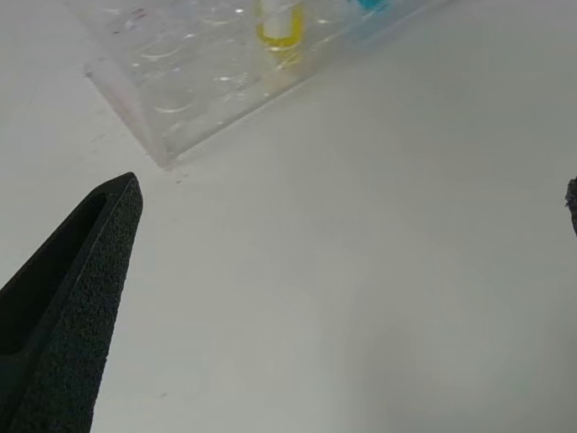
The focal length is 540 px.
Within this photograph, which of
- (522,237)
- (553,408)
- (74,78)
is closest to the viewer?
(553,408)

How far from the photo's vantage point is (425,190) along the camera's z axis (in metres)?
0.324

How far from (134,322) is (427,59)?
255mm

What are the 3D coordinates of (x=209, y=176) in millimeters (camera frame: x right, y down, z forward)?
(-46, -24, 321)

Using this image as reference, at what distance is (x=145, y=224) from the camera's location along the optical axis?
306 mm

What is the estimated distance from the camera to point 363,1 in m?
0.350

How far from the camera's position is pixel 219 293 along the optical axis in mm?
291

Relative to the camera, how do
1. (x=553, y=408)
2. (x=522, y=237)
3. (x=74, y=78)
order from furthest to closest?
1. (x=74, y=78)
2. (x=522, y=237)
3. (x=553, y=408)

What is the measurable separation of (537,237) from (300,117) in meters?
0.161

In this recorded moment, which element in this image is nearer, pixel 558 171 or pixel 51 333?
pixel 51 333

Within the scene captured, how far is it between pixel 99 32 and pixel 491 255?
0.285 metres

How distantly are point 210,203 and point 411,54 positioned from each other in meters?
0.177

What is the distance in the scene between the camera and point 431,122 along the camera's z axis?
346mm

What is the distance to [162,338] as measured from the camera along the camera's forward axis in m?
0.279

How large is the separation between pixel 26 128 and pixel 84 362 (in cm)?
27.7

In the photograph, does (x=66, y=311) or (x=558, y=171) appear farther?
(x=558, y=171)

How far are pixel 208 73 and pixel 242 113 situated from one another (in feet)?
0.111

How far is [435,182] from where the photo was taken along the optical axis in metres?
0.327

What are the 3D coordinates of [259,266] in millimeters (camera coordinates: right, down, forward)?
(-16, 27, 298)

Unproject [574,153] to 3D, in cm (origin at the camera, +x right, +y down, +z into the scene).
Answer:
(18.6, -4.1, 34.1)

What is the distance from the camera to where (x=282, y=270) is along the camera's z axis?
0.298 metres

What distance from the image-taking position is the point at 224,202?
0.314 metres

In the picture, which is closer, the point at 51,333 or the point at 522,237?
the point at 51,333
